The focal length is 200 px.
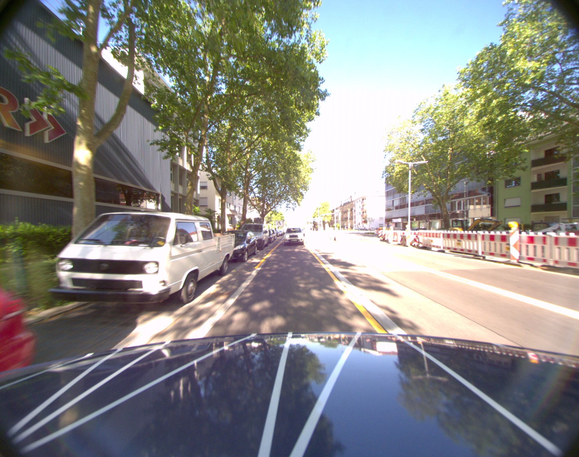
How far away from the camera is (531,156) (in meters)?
25.9

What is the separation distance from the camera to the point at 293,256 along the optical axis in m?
11.5

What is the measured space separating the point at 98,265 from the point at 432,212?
52080 millimetres

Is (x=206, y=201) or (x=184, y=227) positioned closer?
(x=184, y=227)

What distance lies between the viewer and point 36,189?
9762mm

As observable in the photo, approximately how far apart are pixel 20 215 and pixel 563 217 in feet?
152

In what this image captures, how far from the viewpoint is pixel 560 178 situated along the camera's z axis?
23844 millimetres

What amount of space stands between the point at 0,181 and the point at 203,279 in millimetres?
11240

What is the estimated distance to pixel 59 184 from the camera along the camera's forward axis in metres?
10.7

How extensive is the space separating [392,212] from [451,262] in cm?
5693

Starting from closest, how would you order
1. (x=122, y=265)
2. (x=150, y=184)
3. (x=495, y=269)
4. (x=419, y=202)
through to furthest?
(x=122, y=265), (x=495, y=269), (x=150, y=184), (x=419, y=202)

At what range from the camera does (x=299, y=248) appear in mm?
16001

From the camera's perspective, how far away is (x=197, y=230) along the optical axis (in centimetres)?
490

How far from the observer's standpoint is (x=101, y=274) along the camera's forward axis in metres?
3.06

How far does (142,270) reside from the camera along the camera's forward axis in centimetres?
321

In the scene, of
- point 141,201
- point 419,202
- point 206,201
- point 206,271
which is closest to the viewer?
point 206,271

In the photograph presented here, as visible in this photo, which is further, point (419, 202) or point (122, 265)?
point (419, 202)

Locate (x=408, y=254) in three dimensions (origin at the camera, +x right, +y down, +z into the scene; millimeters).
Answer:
(6333, 1290, 10955)

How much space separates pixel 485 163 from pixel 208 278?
122 ft

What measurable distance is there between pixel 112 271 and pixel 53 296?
3.73 ft

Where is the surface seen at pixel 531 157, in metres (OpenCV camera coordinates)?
(30.67, -9.29, 25.93)

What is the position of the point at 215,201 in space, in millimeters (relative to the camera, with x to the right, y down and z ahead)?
(-13972, -5432, 38006)

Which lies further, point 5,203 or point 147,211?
point 147,211
